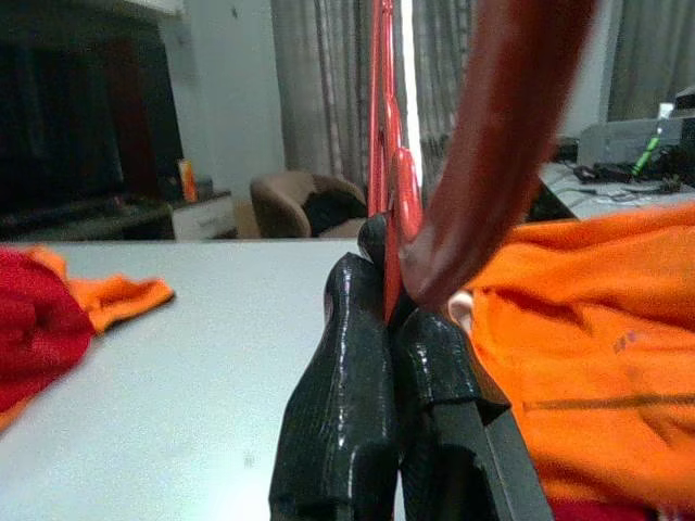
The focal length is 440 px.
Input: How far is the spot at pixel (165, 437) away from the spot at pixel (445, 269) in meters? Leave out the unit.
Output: 0.321
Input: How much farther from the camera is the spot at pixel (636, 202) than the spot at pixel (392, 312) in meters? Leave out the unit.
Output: 0.875
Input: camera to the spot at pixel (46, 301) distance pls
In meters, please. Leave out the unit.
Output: 0.436
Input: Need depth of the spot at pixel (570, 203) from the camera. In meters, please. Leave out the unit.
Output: 1.005
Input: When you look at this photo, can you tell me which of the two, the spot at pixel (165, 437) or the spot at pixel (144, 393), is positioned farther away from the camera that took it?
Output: spot at pixel (144, 393)
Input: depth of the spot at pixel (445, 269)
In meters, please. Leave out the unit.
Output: 0.064
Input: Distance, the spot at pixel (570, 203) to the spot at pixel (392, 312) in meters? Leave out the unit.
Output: 1.065
